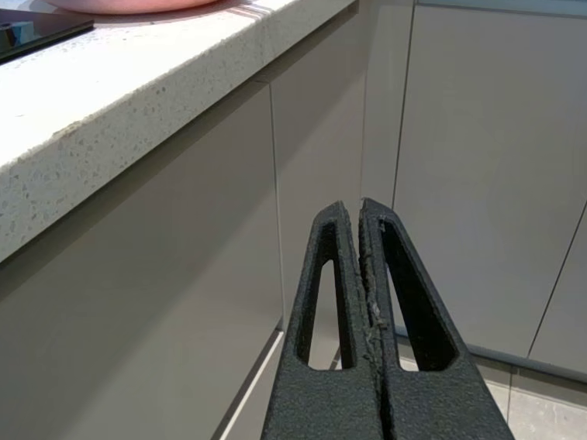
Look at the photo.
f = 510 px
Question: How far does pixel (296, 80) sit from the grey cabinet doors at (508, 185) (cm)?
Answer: A straight line from the grey cabinet doors at (508, 185) to pixel (296, 80) would be 46.3 cm long.

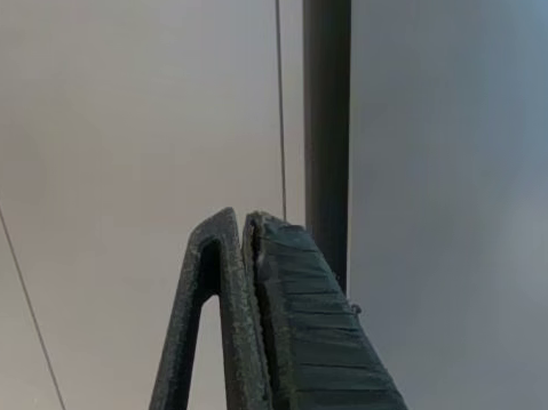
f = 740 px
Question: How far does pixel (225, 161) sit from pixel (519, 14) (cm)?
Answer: A straight line from pixel (519, 14) to pixel (225, 161) would be 28.1 cm long.

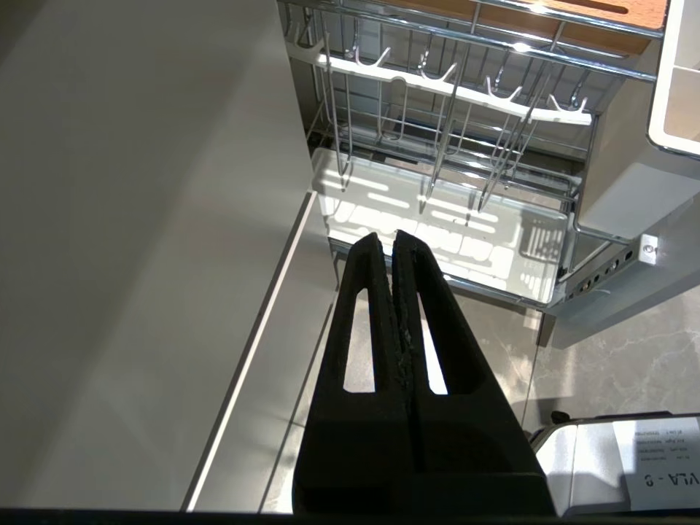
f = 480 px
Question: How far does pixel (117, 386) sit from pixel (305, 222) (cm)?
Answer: A straight line from pixel (305, 222) to pixel (117, 386) would be 30.2 cm long.

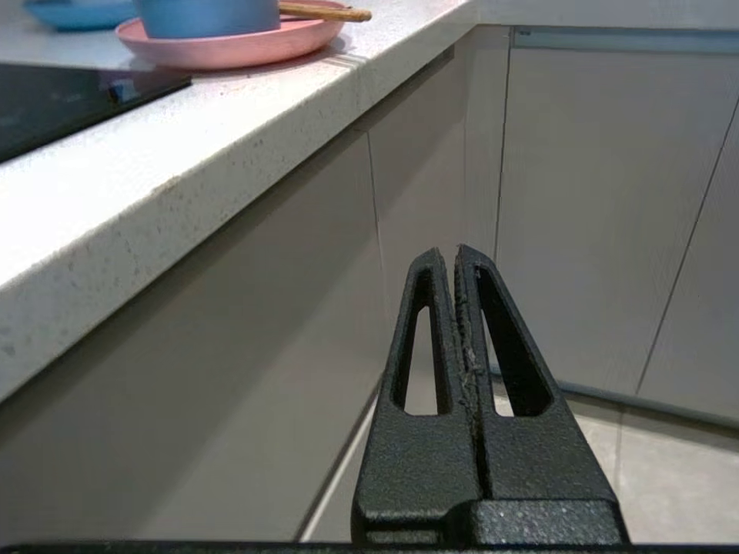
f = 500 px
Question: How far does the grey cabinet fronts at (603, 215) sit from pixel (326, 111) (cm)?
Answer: A straight line from pixel (326, 111) to the grey cabinet fronts at (603, 215) would be 60.4 cm long.

